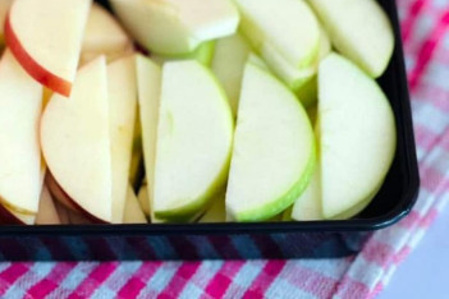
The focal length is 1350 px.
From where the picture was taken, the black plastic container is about 42 centimeters away.
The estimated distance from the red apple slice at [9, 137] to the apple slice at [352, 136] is 11 centimeters.
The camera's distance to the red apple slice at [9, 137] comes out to 44 centimeters.
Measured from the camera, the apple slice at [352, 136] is 44 centimeters away.
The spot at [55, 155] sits 44 centimeters from the camera.
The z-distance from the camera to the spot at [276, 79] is 46 centimeters.
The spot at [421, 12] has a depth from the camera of 51 centimeters.
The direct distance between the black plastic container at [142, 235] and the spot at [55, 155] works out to 4 centimeters.
